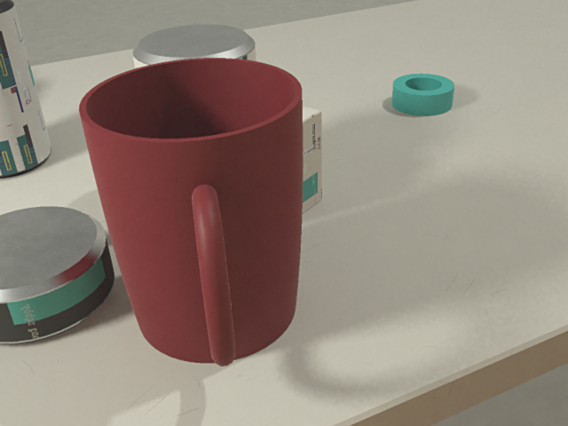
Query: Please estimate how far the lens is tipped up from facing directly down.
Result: 58 deg
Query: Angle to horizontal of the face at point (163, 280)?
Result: 87 deg
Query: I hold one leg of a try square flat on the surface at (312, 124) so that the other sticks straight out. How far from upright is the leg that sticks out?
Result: 90 deg
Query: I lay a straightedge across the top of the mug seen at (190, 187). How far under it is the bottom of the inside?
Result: 11.7 centimeters
